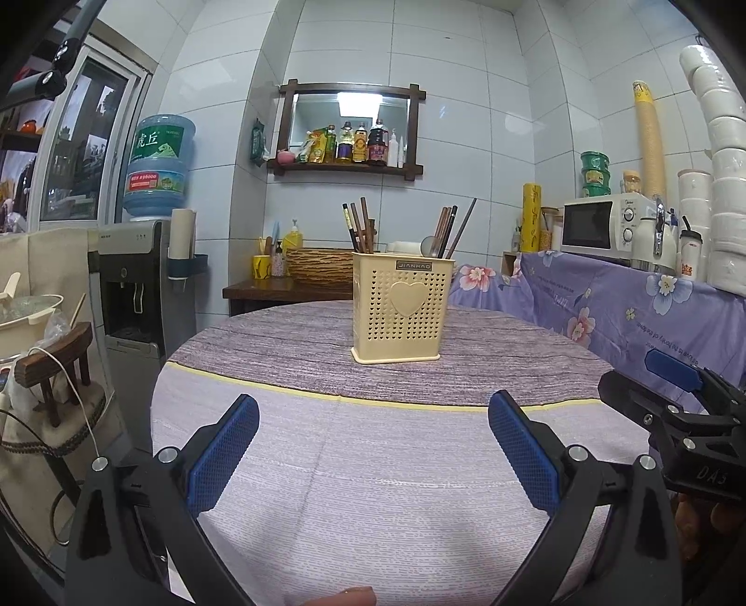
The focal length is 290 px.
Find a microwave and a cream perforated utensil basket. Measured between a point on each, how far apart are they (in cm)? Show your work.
Microwave: pixel (599, 226), depth ≈ 80.1 cm
Cream perforated utensil basket: pixel (400, 295), depth ≈ 38.9 cm
Offset in the image plane ≈ 87.7 cm
Depth offset = 80.1 − 38.9 = 41.2 cm
Total distance = √(offset in the image plane² + depth offset²) = √(87.7² + 41.2²) = 96.9 cm
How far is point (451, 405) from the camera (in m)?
0.304
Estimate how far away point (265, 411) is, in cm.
26.6
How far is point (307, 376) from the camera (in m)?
0.353
